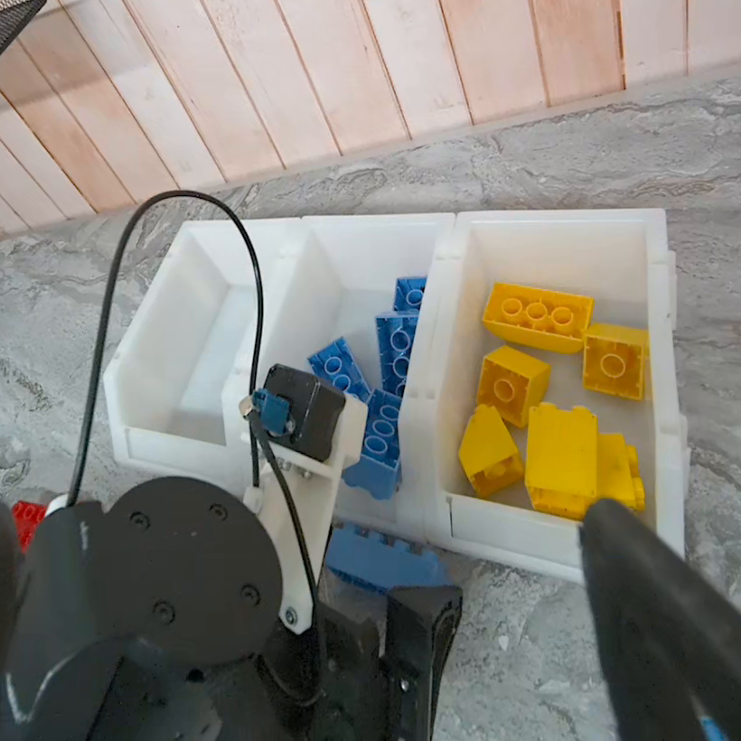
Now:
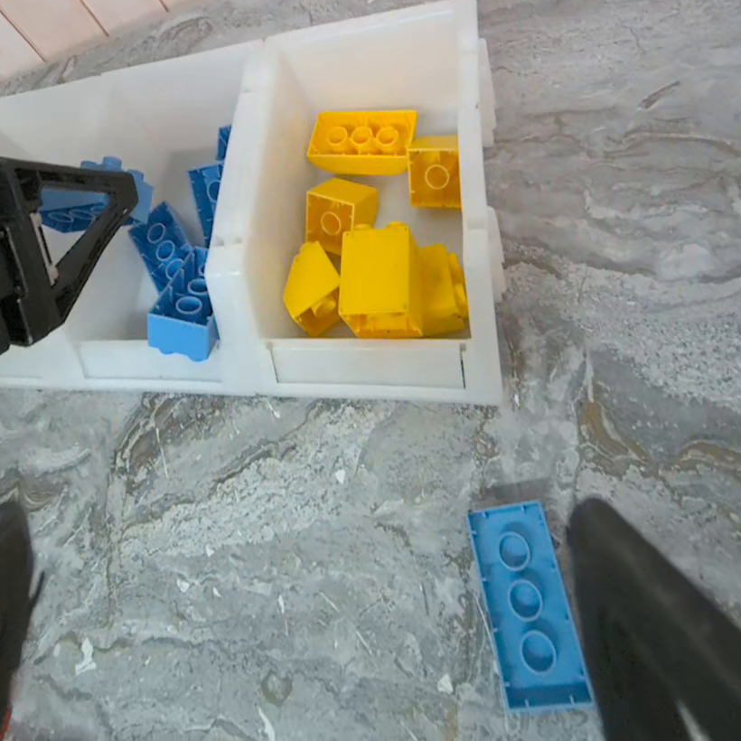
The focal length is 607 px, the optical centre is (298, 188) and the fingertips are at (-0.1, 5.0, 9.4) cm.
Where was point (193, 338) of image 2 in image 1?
[380, 477]
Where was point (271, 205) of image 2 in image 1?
[456, 366]
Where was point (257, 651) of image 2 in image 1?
out of view
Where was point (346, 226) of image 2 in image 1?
[523, 397]
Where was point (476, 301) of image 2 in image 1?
[665, 502]
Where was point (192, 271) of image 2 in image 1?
[372, 411]
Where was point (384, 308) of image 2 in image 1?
[570, 489]
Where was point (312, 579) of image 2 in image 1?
[470, 739]
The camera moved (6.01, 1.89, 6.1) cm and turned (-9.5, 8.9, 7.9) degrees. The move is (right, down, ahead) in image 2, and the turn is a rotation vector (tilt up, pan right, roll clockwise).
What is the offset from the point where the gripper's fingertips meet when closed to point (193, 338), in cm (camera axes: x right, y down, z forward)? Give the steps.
Match in image 1: (380, 477)
Lens distortion: small
With the camera's turn undone = (380, 477) rotated by (9.5, -8.9, -7.9) degrees = (313, 352)
Shift in x = 313 − 193 = 120 px
Pixels from centre = 313 − 298 = 15 px
Depth = (focal length × move right − pixels from centre × move ahead) / shift = (607 × 6.01 − 15 × 6.1) / 120 = (3648.07 − 91.5) / 120 = 3556.57 / 120 = 29.6 cm
Right of the camera ≈ -5.1 cm
Down from the camera ≈ 6.9 cm
From the fingertips = (right, down, depth) − fingertips = (-5.1, 6.9, 29.6) − (-0.1, 5.0, 9.4) = (-5.0, 1.9, 20.2) cm
Between the fingers? no
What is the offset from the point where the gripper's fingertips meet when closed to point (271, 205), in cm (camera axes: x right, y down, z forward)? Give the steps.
Match in image 1: (456, 366)
Lens distortion: small
With the camera's turn undone = (456, 366) rotated by (9.5, -8.9, -7.9) degrees = (370, 242)
Shift in x = 370 − 271 = 99 px
Pixels from centre = 370 − 298 = 72 px
Depth = (focal length × move right − pixels from centre × move ahead) / shift = (607 × 6.01 − 72 × 6.1) / 99 = (3648.07 − 439.2) / 99 = 3208.87 / 99 = 32.4 cm
Right of the camera = (x − centre x) × depth / focal length = (271 − 298) × 32.4 / 607 = -1.4 cm
Down from the camera = (y − centre y) × depth / focal length = (205 − 188) × 32.4 / 607 = 0.9 cm
From the fingertips = (right, down, depth) − fingertips = (-1.4, 0.9, 32.4) − (-0.1, 5.0, 9.4) = (-1.3, -4.1, 23.0) cm
Between the fingers? no
